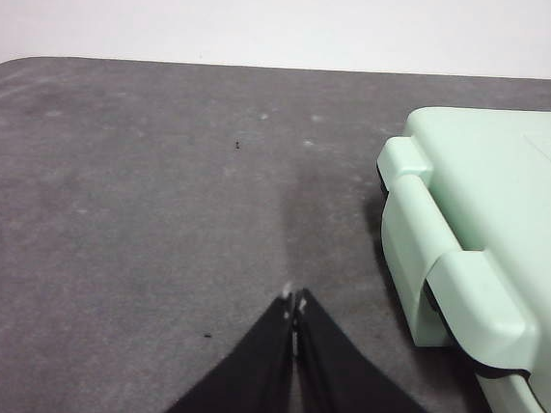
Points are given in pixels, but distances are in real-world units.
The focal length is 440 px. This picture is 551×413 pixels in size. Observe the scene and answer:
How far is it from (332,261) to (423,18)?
1.639ft

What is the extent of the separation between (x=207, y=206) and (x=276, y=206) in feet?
0.18

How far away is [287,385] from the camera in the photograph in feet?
0.35

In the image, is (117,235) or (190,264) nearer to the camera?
(190,264)

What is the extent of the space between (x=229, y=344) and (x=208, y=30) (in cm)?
53.0

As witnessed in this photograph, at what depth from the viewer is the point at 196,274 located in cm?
29.4

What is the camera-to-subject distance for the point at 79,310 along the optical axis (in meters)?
0.27

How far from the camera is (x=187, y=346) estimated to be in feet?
0.81

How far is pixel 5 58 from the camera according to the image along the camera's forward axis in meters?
0.67

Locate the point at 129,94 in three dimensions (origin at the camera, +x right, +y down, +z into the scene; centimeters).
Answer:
(-18.3, -14.2, 56.0)

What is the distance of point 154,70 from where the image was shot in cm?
64.5

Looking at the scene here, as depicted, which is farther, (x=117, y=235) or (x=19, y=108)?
(x=19, y=108)

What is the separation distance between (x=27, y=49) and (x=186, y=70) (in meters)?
0.24

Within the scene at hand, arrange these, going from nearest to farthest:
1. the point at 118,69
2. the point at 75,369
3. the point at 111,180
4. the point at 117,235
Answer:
the point at 75,369 < the point at 117,235 < the point at 111,180 < the point at 118,69

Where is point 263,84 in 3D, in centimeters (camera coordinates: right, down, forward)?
(-1.6, -17.3, 62.0)

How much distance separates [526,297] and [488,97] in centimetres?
52.2

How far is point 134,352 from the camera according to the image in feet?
0.80

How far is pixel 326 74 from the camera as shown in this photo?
0.67m

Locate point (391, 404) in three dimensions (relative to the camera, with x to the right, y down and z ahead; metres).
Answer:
(0.018, 0.031, 0.069)

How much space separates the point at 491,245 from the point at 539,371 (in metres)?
0.06

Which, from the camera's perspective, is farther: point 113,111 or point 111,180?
point 113,111

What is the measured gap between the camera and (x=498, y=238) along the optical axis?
0.664ft

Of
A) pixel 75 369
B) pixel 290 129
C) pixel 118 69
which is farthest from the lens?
pixel 118 69
